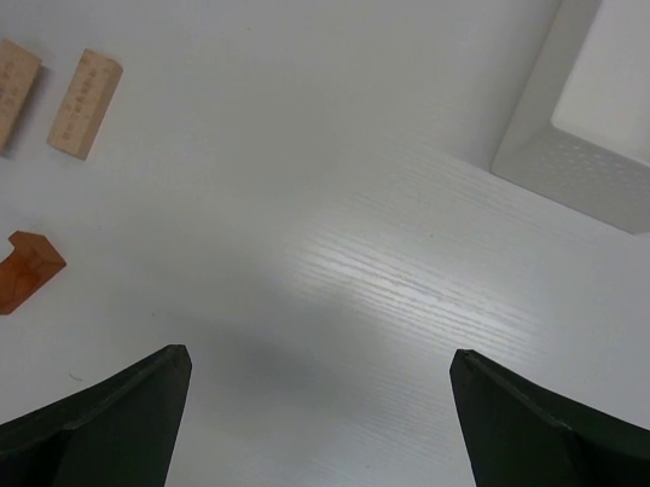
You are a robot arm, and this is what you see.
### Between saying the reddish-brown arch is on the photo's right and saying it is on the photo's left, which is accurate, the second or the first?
the second

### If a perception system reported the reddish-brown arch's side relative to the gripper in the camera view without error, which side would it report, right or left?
left

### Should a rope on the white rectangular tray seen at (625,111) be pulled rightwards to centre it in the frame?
no

